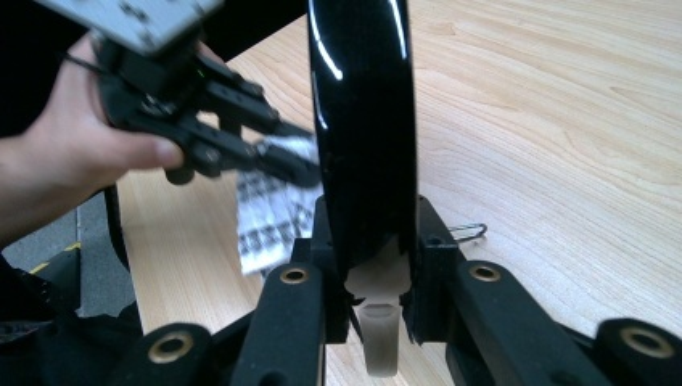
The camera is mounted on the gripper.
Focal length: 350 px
i need the depth for the plate at 362,121
Round it. Answer in a sentence.
The photo places the plate at 362,121 at a depth of 6 centimeters.

depth of point 166,108 relative to point 439,316, how much more
Round it. Answer in a sentence.
Point 166,108 is farther from the camera than point 439,316 by 12 centimeters.

which one closer to camera, point 579,311 or point 89,309? Answer in a sentence.
Weighing point 579,311 against point 89,309 for camera distance, the nearer is point 579,311.

What's the camera's distance to point 406,242? Round it. Answer in a sentence.
The z-distance from the camera to point 406,242 is 7 centimeters.

Tell me how far into the scene point 536,288 sits, measured from the camera. Round it. Answer in a sentence.
Looking through the camera, point 536,288 is about 21 centimeters away.

Quick one: depth of point 518,238? Round it. Answer in a sentence.
The z-distance from the camera to point 518,238 is 23 centimeters.

Report the point-to-point distance between the plate at 362,121 and point 518,238. Round it. Answer in a sentence.
Between the plate at 362,121 and point 518,238, the distance is 21 centimeters.

